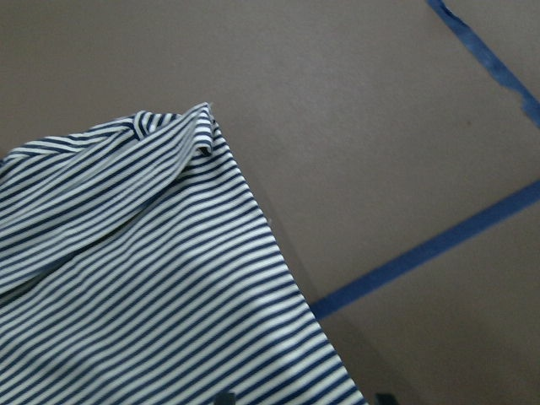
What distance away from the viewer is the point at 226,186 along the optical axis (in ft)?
0.78

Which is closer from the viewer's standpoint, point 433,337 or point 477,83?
point 433,337

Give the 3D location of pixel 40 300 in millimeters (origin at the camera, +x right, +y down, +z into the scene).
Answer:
(-148, 64, 249)

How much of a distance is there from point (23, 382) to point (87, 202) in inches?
4.55

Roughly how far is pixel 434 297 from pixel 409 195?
0.06 meters

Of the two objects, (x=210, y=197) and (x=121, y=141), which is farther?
(x=121, y=141)

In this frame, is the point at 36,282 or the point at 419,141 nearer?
the point at 419,141

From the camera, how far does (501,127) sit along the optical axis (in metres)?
0.22

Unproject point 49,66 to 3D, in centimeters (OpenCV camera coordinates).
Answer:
(-17.8, -10.8, 31.2)

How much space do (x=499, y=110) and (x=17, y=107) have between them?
0.34 metres

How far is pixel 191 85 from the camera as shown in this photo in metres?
0.28

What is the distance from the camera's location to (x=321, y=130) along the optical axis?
247 mm

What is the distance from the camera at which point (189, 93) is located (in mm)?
276

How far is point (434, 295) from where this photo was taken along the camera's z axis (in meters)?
0.21

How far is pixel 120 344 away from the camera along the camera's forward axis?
22.7 centimetres

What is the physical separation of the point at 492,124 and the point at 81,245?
10.21 inches

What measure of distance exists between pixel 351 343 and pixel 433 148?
121mm

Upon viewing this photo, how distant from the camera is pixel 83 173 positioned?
26.4cm

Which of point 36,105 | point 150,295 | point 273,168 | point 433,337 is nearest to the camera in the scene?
point 433,337

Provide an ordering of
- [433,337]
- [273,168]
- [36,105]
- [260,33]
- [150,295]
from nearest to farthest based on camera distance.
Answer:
[433,337]
[150,295]
[273,168]
[260,33]
[36,105]

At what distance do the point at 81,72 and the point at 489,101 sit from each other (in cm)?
28.9

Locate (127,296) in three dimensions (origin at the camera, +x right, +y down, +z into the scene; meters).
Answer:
(-0.085, 0.056, 0.231)

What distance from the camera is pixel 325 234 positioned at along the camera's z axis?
0.23m
